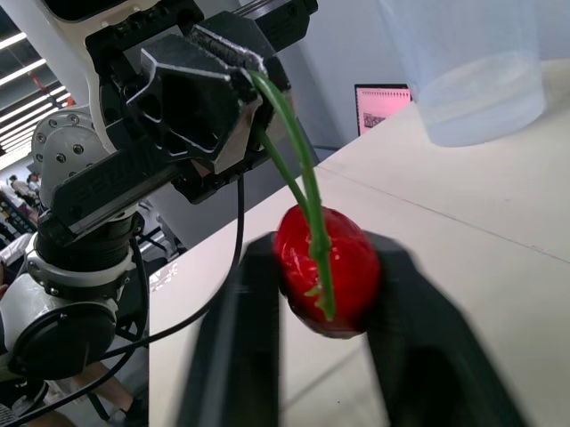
Question: what depth is point <295, 240> at
Answer: approx. 2.9 inches

Question: what depth is point <145, 176> at
Answer: approx. 4.5 inches

Question: what depth is point <462, 135> at
Answer: approx. 19.2 inches

